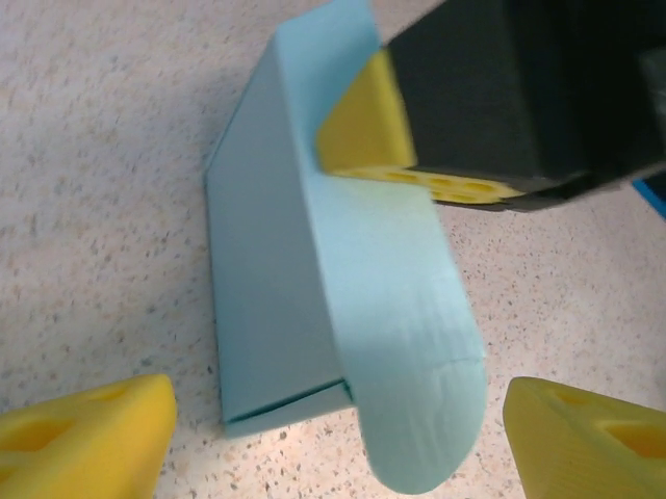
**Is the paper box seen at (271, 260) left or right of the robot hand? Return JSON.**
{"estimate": "left"}

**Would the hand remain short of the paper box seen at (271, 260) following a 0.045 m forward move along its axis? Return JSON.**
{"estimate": true}

